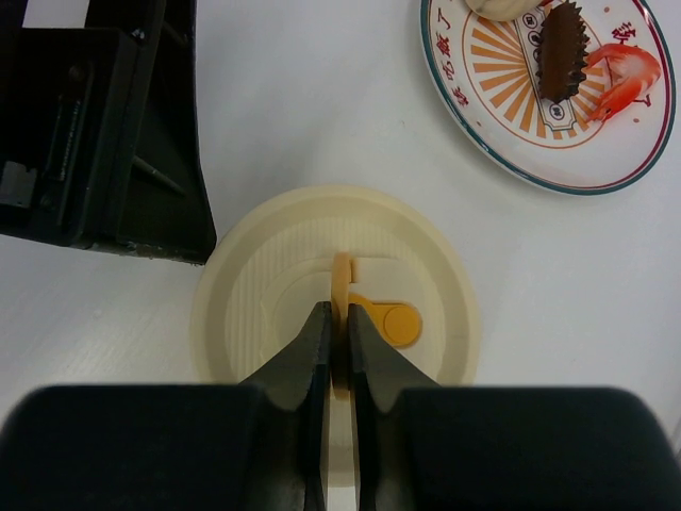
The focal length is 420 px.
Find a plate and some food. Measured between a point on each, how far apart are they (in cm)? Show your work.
Plate: at (481, 59), depth: about 27.6 cm
Food: at (564, 37), depth: about 27.2 cm
Offset across the image: about 5.5 cm
Depth offset = 27.6 - 27.2 = 0.4 cm
Straight-line distance = sqrt(offset across the image^2 + depth offset^2) = sqrt(5.5^2 + 0.4^2) = 5.5 cm
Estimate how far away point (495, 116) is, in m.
0.271
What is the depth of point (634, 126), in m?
0.293
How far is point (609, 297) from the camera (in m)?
0.276
